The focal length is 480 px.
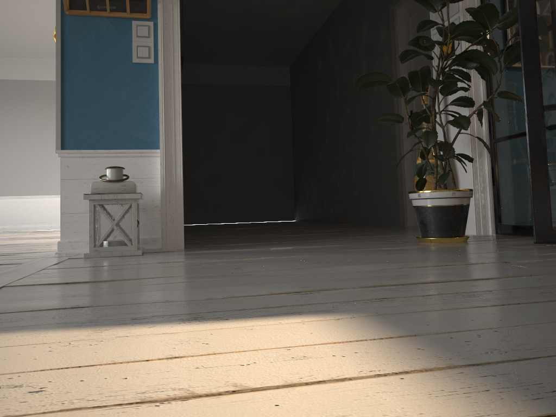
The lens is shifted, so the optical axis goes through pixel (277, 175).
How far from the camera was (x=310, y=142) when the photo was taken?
26.4 ft

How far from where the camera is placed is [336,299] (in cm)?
111

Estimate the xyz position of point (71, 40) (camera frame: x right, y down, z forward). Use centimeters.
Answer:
(-122, -79, 283)

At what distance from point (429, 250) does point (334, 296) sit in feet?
4.05

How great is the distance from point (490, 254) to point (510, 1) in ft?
6.40

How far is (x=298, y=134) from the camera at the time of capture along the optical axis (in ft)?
28.9

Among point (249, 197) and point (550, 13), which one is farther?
point (249, 197)

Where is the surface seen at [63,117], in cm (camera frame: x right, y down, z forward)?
(-125, -34, 279)

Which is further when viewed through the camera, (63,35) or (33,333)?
(63,35)

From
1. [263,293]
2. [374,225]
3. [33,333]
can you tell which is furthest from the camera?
[374,225]

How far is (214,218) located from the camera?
29.1 feet

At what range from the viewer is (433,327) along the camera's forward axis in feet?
2.72

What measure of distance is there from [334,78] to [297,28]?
3.88 feet

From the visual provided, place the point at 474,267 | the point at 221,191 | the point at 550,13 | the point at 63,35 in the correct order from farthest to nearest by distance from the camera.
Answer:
the point at 221,191 > the point at 63,35 > the point at 550,13 > the point at 474,267

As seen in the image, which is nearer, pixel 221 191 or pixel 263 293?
pixel 263 293

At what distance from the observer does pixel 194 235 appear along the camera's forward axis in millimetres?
4534

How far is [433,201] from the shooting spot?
2661 mm

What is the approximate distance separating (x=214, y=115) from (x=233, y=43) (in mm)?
1573

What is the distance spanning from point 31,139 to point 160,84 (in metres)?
6.53

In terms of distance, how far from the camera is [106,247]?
247 centimetres

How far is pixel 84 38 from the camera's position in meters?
2.85

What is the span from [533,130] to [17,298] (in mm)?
2266

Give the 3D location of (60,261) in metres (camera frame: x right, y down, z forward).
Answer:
(-1.03, 0.41, 2.28)
